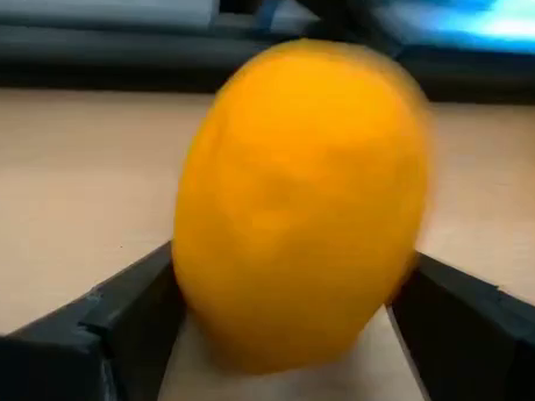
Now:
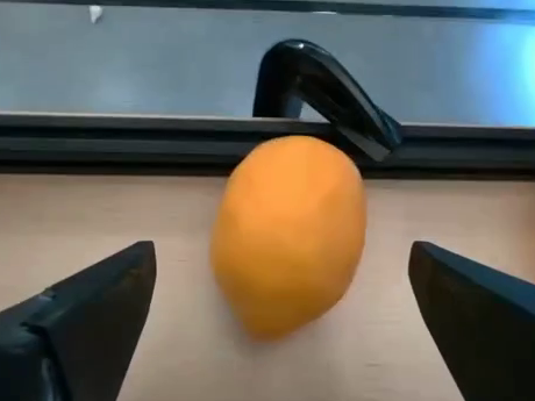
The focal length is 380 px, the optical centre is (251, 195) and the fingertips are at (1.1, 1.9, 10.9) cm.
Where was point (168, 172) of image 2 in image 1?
[105, 86]
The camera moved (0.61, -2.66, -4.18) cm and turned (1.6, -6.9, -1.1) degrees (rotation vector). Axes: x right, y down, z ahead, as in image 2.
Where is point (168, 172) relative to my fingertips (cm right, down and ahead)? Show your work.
In image 1: (105, 86)
Lens distortion: small
Corrected for the turn = (105, 86) rotated by (-1.6, 6.9, 1.1) degrees = (158, 99)
Shift in y = 99 - 172 = -73 px
Pixels from centre = 99 - 195 = -96 px
Depth = (focal length * move down - pixels from centre * move ahead) / shift = (380 * (-2.66) - (-96) * (-4.18)) / (-73) = (-1010.8 - 401.28) / (-73) = -1412.08 / (-73) = 19.3 cm
Right of the camera = (x - centre x) * depth / focal length = (168 - 251) * 19.3 / 380 = -4.2 cm
Down from the camera = (y - centre y) * depth / focal length = (172 - 195) * 19.3 / 380 = -1.2 cm
Offset = (right, down, depth) - fingertips = (-4.2, -1.2, 19.3) - (1.1, 1.9, 10.9) = (-5.3, -3.1, 8.4) cm
Would closing now pinch that exact spot? no
